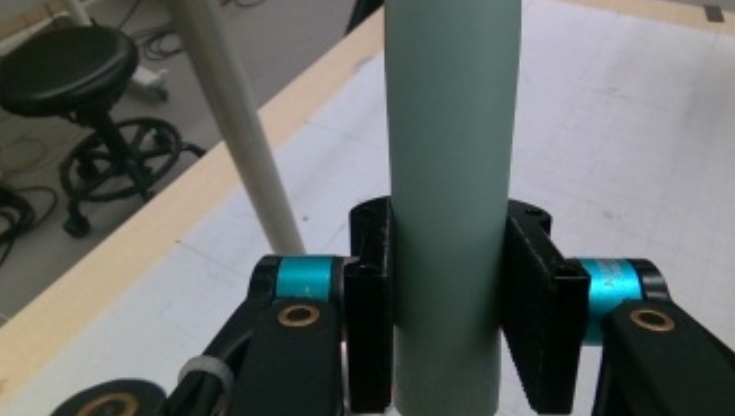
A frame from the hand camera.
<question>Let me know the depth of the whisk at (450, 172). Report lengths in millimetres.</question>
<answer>86 millimetres.</answer>
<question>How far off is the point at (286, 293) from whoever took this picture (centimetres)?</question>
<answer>8.1 centimetres.</answer>
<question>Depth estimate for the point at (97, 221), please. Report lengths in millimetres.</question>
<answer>1413 millimetres.</answer>
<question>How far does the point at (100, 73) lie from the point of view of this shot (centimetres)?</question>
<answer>109.4 centimetres.</answer>
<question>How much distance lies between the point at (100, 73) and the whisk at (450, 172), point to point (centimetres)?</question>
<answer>120.3 centimetres.</answer>
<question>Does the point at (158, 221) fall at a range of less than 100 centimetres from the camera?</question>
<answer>Yep.</answer>
